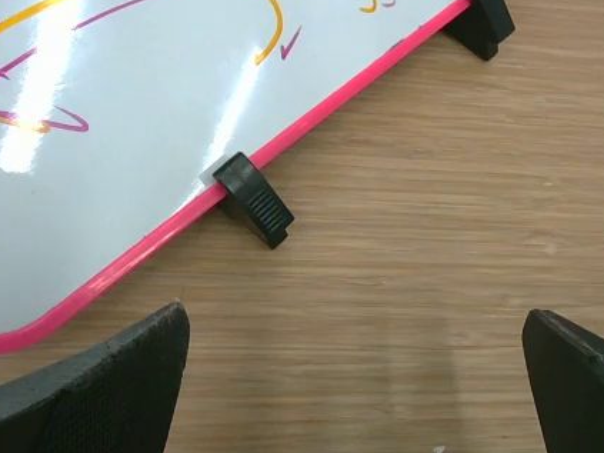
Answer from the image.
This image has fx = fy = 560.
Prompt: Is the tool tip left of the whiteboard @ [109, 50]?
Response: no

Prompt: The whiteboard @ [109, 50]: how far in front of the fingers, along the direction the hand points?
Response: approx. 8.0cm

